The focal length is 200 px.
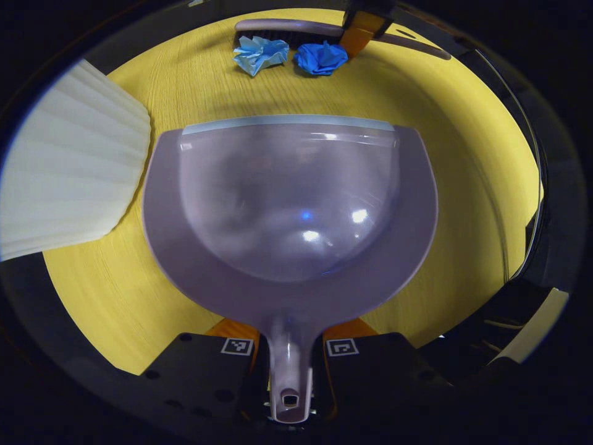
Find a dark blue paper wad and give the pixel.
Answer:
[320,59]

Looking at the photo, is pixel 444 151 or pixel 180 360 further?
pixel 444 151

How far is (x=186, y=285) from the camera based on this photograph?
109mm

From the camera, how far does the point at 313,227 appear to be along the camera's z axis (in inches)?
6.19

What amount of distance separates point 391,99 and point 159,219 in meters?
0.297

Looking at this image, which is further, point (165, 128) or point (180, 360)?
point (165, 128)

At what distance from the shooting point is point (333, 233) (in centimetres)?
15.7

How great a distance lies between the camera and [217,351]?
0.065 m

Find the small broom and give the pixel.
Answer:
(291,27)

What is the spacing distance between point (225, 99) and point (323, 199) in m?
0.175

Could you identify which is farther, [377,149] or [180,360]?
[377,149]

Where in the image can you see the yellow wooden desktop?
(451, 185)

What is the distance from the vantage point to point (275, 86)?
177mm

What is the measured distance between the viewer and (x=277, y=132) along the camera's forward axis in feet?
0.475

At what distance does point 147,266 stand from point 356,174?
0.245 meters

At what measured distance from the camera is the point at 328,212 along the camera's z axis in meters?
0.157

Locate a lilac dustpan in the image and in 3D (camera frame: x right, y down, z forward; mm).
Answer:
(291, 204), at (-4, -16, 157)

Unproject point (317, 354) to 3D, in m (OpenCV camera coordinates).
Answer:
(0.011, 0.071, 0.074)

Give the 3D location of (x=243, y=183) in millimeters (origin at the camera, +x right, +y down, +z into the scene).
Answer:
(-43, -36, 155)

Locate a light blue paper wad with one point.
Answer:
(259, 53)

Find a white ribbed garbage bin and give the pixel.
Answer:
(71, 167)

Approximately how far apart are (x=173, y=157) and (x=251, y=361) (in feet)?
0.580

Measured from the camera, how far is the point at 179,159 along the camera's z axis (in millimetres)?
145
